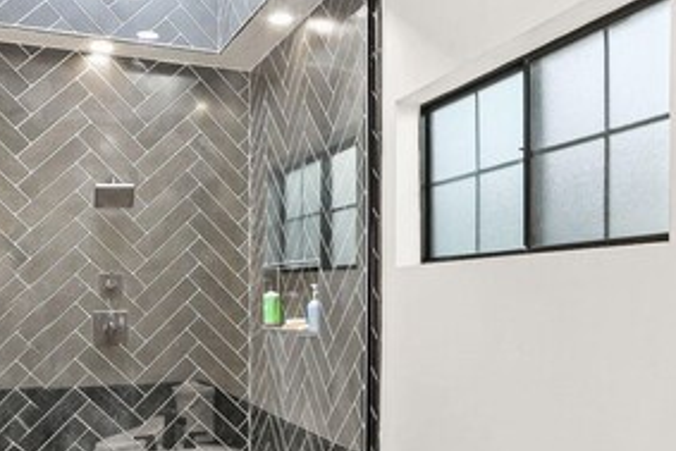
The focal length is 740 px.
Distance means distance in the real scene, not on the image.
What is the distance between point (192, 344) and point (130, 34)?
1.39m

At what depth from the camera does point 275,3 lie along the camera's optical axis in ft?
10.5

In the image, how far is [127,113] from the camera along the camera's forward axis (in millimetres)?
3302

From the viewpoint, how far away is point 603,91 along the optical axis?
5.99 ft

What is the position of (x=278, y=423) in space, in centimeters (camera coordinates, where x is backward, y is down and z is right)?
(-309, 86, -26)

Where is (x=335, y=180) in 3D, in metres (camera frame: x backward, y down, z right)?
(-3.05, -0.18, -0.01)

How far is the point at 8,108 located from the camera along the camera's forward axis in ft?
10.6

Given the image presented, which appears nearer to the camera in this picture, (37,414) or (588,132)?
(588,132)

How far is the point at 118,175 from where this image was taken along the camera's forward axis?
3.27m

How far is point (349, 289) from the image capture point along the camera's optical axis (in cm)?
287

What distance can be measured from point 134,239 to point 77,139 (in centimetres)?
50

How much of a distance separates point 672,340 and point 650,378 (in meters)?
0.10

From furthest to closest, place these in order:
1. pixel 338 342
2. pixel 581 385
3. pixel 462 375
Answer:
pixel 338 342, pixel 462 375, pixel 581 385

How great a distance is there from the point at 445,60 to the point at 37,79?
1885 mm

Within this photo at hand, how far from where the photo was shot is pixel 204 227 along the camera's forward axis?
3358mm

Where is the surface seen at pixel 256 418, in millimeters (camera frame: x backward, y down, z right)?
(-3160, 853, -356)

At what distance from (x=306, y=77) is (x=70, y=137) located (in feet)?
3.47

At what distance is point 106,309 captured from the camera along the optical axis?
3.22 metres

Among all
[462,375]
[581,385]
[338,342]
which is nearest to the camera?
[581,385]

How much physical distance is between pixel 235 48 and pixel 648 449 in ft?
8.43

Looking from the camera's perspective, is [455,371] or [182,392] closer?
[455,371]

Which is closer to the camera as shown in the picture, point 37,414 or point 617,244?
point 617,244

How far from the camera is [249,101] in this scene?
347cm
